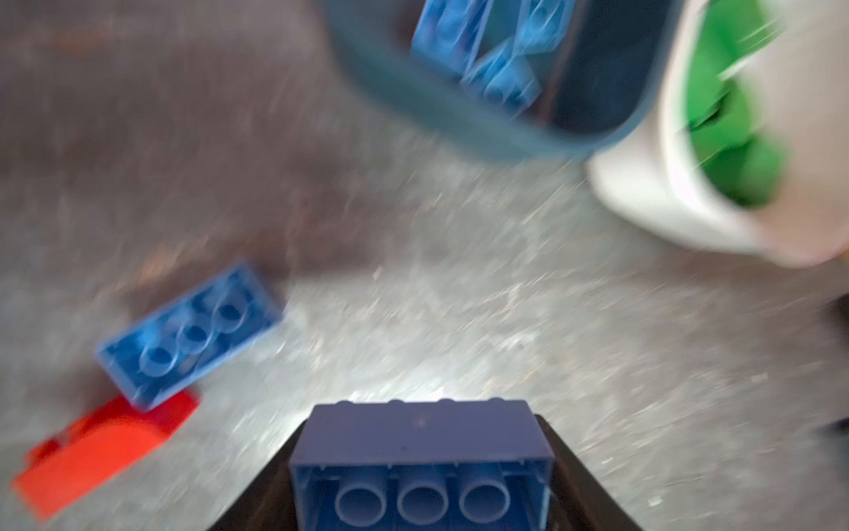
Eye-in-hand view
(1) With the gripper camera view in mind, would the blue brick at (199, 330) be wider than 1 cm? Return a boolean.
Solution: True
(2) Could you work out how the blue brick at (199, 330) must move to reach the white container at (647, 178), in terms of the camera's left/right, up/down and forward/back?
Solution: Right by 22 cm, up by 7 cm, forward by 3 cm
